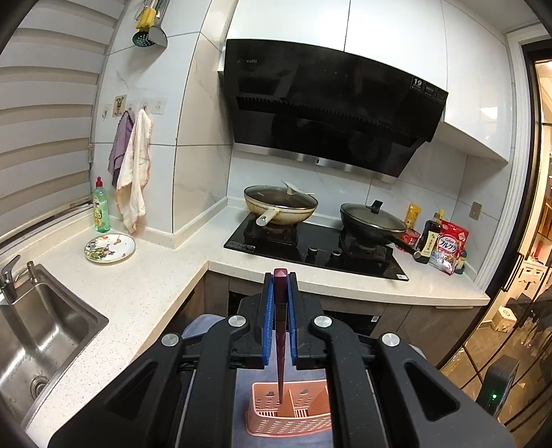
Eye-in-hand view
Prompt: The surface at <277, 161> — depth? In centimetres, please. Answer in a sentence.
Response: The estimated depth of the surface at <277, 161> from the camera is 115.4 centimetres.

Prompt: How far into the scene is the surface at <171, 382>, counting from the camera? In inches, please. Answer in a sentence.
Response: The camera sees the surface at <171, 382> at a depth of 1.8 inches.

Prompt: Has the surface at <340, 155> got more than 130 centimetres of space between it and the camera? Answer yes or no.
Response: No.

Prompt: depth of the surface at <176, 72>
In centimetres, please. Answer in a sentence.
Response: From the viewpoint of this photo, the surface at <176, 72> is 52.0 centimetres away.

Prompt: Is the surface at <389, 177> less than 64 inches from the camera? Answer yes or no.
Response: Yes.

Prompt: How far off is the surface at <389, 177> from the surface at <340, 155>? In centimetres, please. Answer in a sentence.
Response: The straight-line distance between the surface at <340, 155> and the surface at <389, 177> is 30.3 centimetres.

